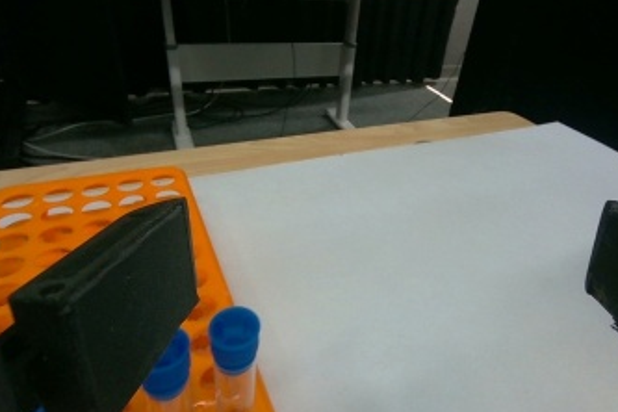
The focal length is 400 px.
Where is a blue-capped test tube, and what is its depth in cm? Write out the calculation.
Position in the image: (232, 329)
Edge pixels: (216, 363), (253, 363)
Size in pixels = 253 − 216 = 37 px
Real size ≈ 1.2 cm
Distance from the camera = focal length × real size ÷ size in pixels = 400 × 1.2 ÷ 37 = 13.0 cm
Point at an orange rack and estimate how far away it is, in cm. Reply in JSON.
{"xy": [41, 218], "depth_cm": 25.8}
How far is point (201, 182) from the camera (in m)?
0.391
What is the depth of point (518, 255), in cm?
36.2
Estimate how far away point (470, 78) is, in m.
1.564
